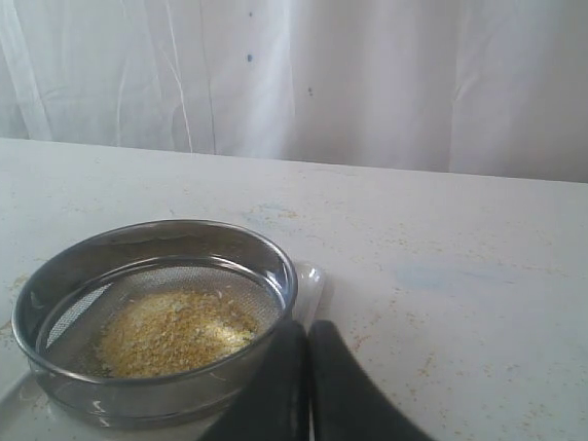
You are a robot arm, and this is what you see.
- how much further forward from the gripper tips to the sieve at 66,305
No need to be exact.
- 28 cm
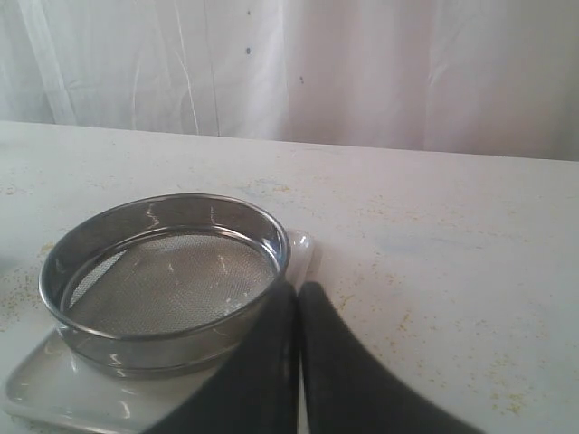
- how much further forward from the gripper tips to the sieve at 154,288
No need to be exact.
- 27 cm
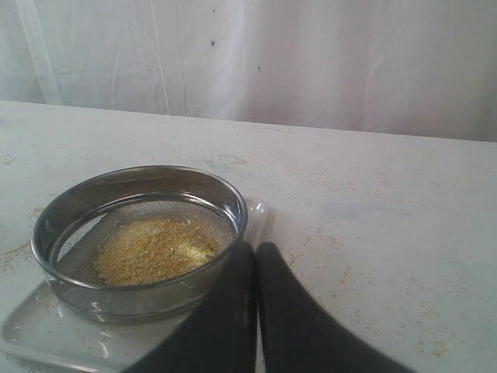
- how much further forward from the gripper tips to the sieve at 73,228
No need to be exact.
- 28 cm
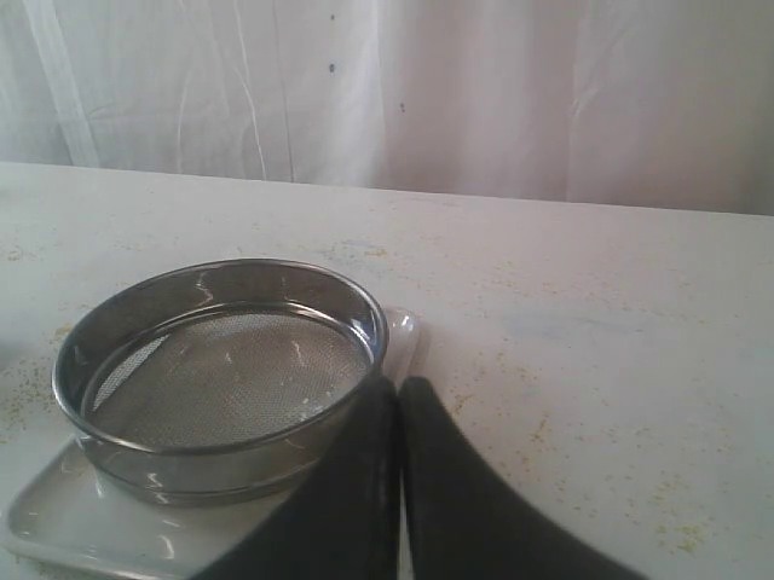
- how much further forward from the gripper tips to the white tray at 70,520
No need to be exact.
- 16 cm
